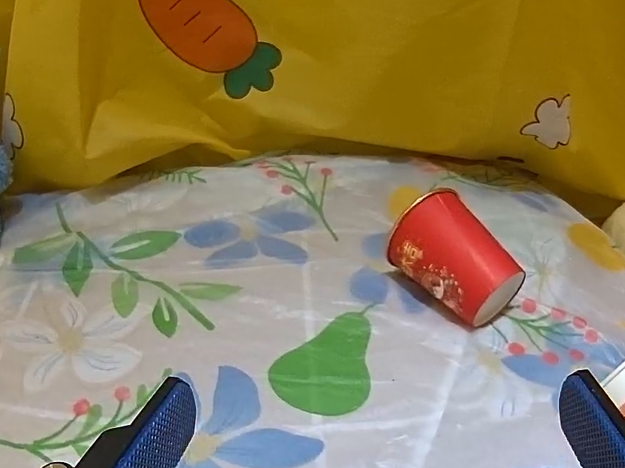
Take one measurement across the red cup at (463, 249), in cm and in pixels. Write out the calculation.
Physical span ≈ 6.0 cm
Edge pixels: (424, 288), (486, 229)
Span in the image = √((486 − 424)² + (288 − 229)²) = 86 px
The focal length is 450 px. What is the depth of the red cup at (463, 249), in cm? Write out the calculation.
Distance from the camera = focal length × physical span ÷ span in the image = 450 × 6.0 ÷ 86 = 31.4 cm
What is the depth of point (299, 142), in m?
0.452
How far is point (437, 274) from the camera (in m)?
0.304
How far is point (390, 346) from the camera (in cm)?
28.7
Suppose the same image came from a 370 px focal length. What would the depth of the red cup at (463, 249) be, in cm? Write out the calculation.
Distance from the camera = focal length × physical span ÷ span in the image = 370 × 6.0 ÷ 86 = 25.8 cm
